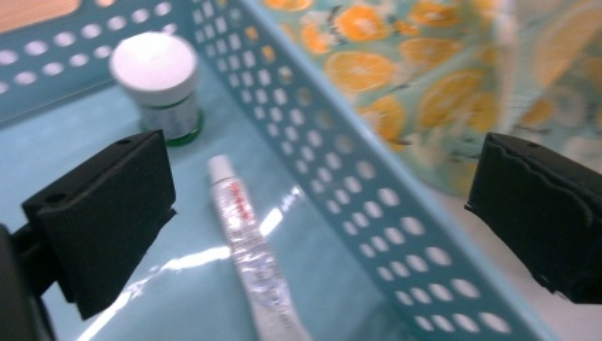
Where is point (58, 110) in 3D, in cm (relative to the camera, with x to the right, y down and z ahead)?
(-15.5, -3.9, 19.5)

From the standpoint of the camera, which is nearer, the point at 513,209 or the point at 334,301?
the point at 513,209

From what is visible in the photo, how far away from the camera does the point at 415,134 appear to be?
0.19 metres

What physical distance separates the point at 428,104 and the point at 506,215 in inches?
4.73

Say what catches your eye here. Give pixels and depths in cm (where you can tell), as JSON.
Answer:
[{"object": "clear tube", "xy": [244, 235]}, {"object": "white-lidded jar", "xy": [156, 78], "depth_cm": 15.1}]

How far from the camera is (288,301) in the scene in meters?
0.15

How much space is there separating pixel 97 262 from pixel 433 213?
0.10 m

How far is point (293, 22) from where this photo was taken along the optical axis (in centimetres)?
25.4

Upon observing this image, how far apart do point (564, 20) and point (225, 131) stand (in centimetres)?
19.5

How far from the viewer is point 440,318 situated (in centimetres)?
14.0

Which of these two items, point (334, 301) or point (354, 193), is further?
point (334, 301)

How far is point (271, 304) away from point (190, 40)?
18.8 centimetres

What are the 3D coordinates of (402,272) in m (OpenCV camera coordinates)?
(0.049, 0.049, 0.147)

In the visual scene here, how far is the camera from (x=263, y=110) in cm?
18.5

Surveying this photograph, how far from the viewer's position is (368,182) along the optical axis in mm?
136

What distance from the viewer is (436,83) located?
0.18 meters

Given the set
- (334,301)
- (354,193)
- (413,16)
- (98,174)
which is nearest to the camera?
(98,174)

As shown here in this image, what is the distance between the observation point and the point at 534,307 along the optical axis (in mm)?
191
